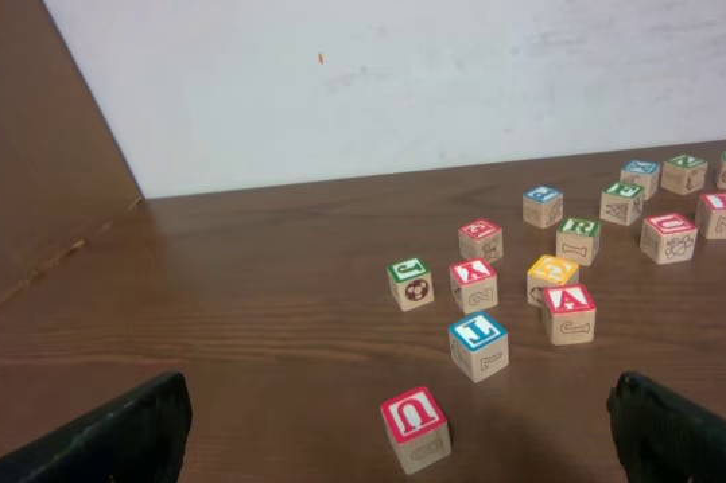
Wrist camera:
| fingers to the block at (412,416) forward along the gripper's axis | 10.8cm |
